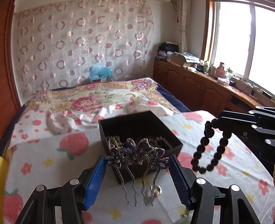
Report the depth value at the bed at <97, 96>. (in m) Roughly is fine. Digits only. 1.11
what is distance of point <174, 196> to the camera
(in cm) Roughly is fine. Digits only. 18
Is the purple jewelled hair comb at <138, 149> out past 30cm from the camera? no
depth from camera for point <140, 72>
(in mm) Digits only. 2191
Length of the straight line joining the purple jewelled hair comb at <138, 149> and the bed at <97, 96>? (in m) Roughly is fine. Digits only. 1.08
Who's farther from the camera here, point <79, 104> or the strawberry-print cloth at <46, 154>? point <79, 104>
